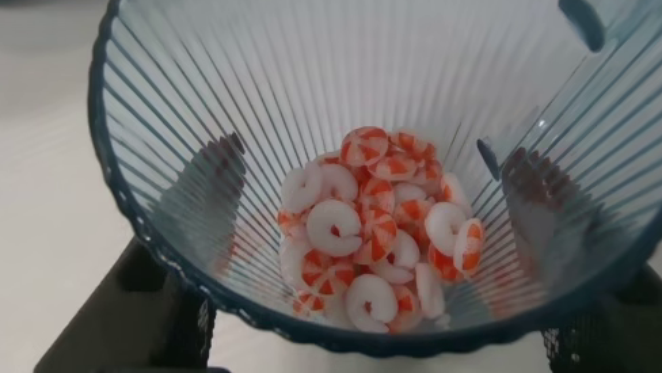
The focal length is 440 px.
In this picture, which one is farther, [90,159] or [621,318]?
[90,159]

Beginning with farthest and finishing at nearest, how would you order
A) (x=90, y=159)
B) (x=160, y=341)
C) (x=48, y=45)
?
(x=48, y=45)
(x=90, y=159)
(x=160, y=341)

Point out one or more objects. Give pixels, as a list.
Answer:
- cup [404,80]
- solid [376,242]

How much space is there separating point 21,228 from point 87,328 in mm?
132

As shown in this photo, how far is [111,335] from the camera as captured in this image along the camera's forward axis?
72 millimetres

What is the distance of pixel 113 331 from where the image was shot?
0.239 ft

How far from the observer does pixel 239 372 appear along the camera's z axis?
148 mm

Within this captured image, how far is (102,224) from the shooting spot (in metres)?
0.173

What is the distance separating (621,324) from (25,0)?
0.932 feet

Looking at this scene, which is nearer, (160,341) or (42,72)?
(160,341)

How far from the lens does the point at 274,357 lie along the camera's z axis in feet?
0.489

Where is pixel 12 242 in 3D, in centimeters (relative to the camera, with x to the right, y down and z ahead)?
(-12.5, 2.2, 17.3)

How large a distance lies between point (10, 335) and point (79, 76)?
11.4cm

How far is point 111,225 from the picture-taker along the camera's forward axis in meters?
0.172

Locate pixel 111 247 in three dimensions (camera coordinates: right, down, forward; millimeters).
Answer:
(-84, 23, 169)

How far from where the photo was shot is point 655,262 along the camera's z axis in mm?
152

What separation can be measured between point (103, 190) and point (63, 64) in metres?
0.074

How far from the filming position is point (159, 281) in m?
0.083
